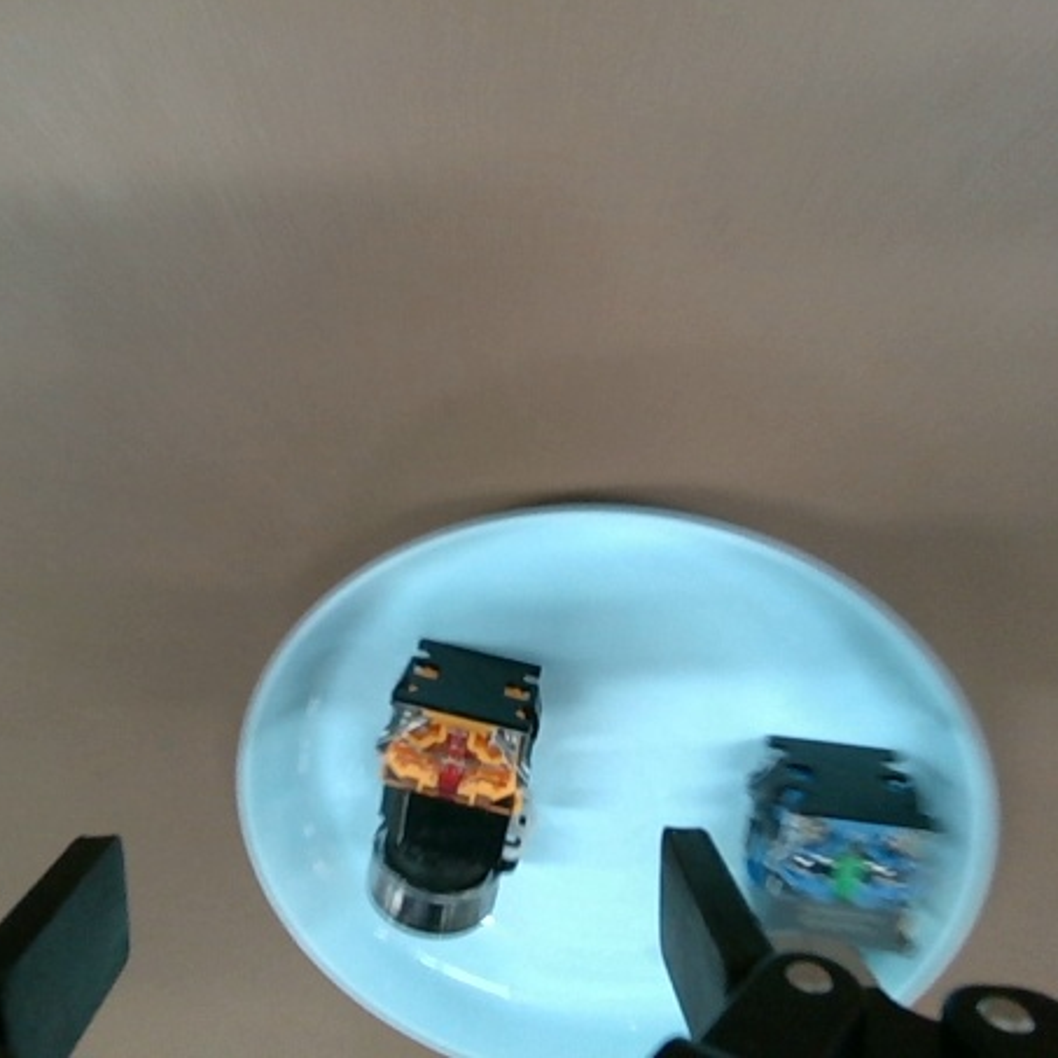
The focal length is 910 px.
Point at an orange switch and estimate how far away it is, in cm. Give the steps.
Location: (454, 806)
Opposite edges: (435, 932), (469, 649)
Size in pixels = sqrt((469 - 435)^2 + (932 - 649)^2) = 285 px
Physical size: about 7.1 cm
Distance from the camera = focal length * physical size / size in pixels = 910 * 7.1 / 285 = 22.7 cm
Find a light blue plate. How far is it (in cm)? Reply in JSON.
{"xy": [636, 615], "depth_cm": 22.2}
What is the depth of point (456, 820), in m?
0.219
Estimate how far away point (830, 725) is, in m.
0.224
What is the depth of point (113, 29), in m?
0.190
